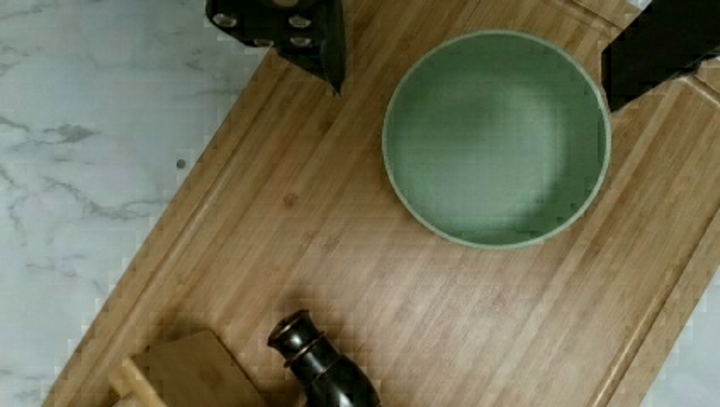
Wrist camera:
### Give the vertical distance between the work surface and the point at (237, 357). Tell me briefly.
It's 1.8 centimetres up.

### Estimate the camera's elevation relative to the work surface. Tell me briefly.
The camera is at 33.7 centimetres.

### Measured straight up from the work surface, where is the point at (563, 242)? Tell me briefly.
Its height is 2.0 centimetres.

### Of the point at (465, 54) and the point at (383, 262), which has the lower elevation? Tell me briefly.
It's the point at (383, 262).

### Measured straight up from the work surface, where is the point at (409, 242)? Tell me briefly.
It's 1.9 centimetres up.

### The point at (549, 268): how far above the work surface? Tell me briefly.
It's 2.0 centimetres up.

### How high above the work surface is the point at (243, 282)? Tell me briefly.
Its height is 1.8 centimetres.

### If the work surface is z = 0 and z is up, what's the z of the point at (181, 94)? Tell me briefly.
Its height is 0.0 centimetres.

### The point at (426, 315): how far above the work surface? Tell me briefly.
Its height is 1.9 centimetres.

